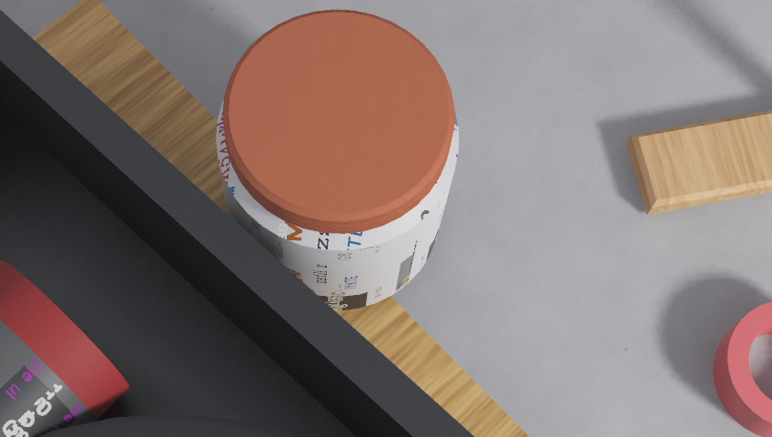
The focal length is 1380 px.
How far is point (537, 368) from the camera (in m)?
0.50
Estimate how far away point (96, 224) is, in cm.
50.8
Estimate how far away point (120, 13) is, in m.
0.54
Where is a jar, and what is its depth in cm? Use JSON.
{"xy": [340, 152], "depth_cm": 42.4}
